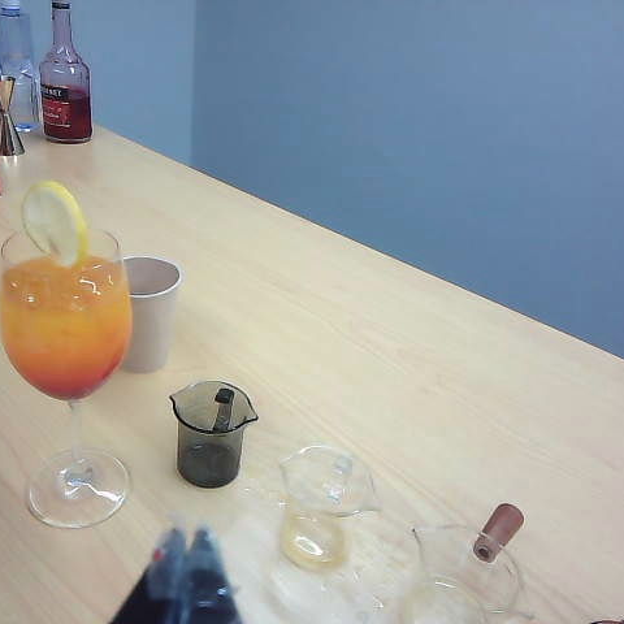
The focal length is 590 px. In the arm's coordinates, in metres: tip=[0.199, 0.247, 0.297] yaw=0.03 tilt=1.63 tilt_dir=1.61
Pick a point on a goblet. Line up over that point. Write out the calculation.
Goblet: at (65, 325)
Where the gripper would land: below the picture
Offset right in the picture ≈ -0.087 m
Offset up in the picture ≈ 0.218 m
Picture right, in the arm's axes = (cos(yaw), sin(yaw)) = (cos(0.03), sin(0.03)) = (1.000, 0.030)
Picture up, in the arm's axes = (-sin(yaw), cos(yaw)) = (-0.030, 1.000)
Move = offset right × picture right + offset up × picture up = -0.087 × (1.000, 0.030) + 0.218 × (-0.030, 1.000) = (-0.094, 0.215) m
New position = tip + move = (0.199, 0.247) + (-0.094, 0.215) = (0.105, 0.462) m
Distance to move = √((-0.094)² + 0.215²) = 0.235 m
Lined up before moving (within 0.02 m)? 0.235 ≥ 0.02, so no
